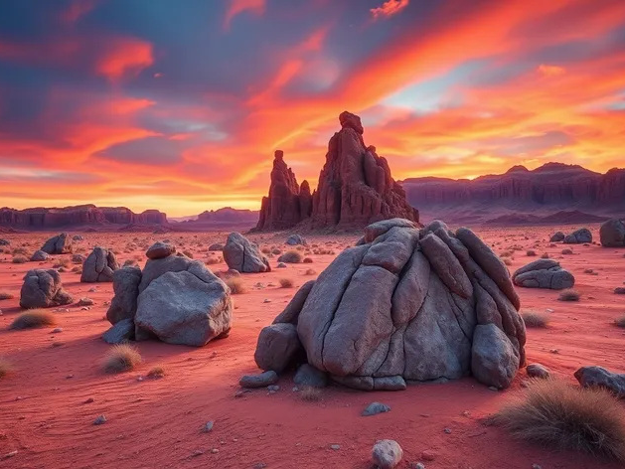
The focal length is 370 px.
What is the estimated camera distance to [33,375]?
745cm

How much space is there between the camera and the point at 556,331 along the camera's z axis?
33.5 ft

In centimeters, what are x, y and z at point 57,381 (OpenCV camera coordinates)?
(-514, 294, 718)

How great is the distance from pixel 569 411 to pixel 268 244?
144 feet

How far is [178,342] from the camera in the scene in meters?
9.34

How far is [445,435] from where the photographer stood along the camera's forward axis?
4901mm

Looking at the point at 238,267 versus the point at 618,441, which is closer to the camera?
the point at 618,441

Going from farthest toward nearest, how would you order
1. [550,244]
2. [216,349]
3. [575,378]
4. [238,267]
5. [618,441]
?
1. [550,244]
2. [238,267]
3. [216,349]
4. [575,378]
5. [618,441]

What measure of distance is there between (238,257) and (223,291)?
12.4 metres

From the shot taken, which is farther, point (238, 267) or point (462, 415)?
point (238, 267)

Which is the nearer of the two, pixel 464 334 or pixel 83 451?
pixel 83 451

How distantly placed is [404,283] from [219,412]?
3.77 metres

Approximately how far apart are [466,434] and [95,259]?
19.5 metres

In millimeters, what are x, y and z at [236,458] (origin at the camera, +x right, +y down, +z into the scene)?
(-950, 2792, 4600)

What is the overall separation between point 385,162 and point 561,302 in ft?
174

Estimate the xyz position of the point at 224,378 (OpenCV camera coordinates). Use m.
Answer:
(-1.72, 2.77, 7.09)

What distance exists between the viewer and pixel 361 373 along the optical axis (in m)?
6.22

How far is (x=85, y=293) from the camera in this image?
15867 mm

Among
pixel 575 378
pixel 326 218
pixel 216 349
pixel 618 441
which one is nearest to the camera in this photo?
pixel 618 441

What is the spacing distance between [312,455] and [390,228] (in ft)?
15.9

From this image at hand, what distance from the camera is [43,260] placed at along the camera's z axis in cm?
2877

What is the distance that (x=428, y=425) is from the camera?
5094 millimetres

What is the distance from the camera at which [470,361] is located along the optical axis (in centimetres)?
677
